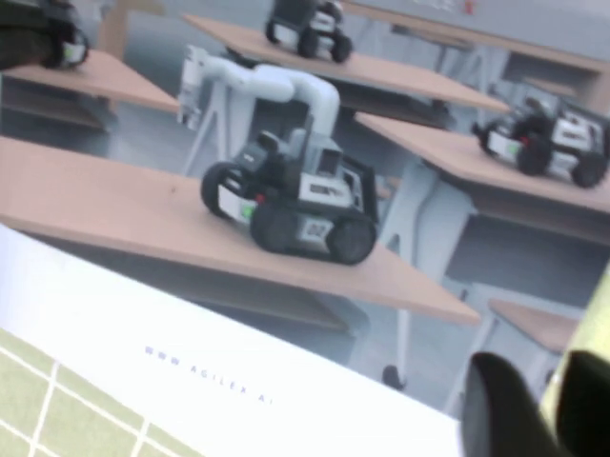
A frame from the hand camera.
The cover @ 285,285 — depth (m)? 0.210 m
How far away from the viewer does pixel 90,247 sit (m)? 0.228 m
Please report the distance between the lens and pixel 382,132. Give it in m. 0.187 m
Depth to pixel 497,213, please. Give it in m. 0.185 m
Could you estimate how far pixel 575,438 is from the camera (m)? 0.109 m
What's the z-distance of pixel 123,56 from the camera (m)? 0.201 m
